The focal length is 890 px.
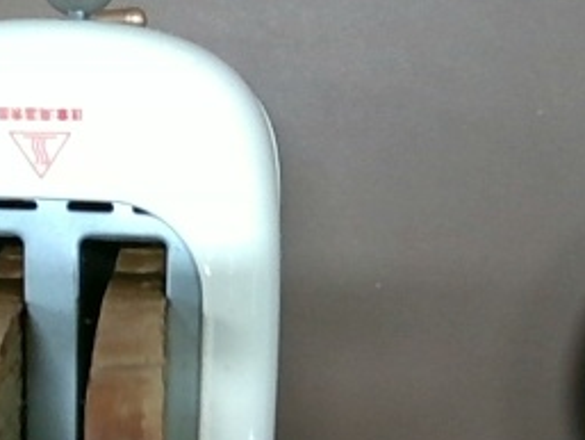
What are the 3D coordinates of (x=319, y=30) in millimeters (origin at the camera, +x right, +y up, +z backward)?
(12, 85, -406)

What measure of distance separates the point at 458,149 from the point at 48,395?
23.2 cm

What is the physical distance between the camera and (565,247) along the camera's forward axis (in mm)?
421

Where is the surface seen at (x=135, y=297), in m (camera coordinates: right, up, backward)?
(-0.045, -0.022, -0.248)

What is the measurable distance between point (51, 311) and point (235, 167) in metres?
0.07

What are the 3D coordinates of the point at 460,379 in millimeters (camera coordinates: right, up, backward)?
(80, -76, -424)

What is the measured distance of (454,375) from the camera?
0.42 meters

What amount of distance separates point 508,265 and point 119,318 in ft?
0.78

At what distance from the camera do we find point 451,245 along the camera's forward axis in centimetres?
41.8

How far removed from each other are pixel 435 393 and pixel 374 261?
0.07 m

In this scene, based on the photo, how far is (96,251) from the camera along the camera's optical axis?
10.30 inches

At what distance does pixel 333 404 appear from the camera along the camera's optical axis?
42.1 centimetres

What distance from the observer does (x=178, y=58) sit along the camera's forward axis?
9.96 inches

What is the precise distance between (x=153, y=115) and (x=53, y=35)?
0.04 meters

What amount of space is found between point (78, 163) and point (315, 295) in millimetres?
192

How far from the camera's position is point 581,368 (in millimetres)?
426

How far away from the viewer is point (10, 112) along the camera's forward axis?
0.24m

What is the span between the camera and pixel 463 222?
1.368 ft
